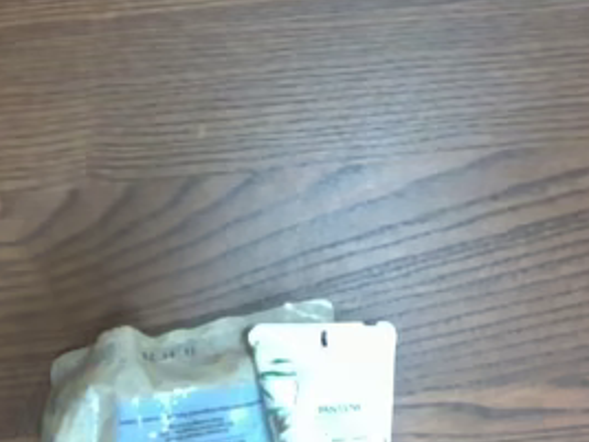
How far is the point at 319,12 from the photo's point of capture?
37.9cm

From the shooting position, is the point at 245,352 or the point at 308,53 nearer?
the point at 245,352

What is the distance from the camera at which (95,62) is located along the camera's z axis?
36.5 centimetres

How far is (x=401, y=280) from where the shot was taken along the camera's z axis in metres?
0.370

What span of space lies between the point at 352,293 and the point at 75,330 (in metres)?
0.141

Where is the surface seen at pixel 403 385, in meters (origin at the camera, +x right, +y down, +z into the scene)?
(0.053, 0.082, 0.365)

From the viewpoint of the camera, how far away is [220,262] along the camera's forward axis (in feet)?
1.187

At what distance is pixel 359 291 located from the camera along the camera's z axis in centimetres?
36.8

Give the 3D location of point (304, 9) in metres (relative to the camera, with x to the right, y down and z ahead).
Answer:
(0.005, -0.112, 0.379)

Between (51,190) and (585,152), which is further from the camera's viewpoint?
(585,152)

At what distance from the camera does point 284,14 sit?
0.377 metres

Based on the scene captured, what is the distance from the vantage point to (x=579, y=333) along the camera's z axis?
1.237 ft

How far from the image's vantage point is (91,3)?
0.368 meters

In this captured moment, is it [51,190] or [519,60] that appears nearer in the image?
[51,190]

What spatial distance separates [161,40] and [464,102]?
16.3 cm

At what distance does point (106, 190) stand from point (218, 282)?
0.244 ft

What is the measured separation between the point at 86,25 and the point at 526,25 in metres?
0.234

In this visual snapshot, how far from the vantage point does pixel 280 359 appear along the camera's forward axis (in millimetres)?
340

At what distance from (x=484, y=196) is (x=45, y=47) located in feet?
0.795

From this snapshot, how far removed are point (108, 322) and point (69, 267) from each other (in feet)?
0.113

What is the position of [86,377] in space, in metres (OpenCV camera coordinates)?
(-0.102, 0.076, 0.343)
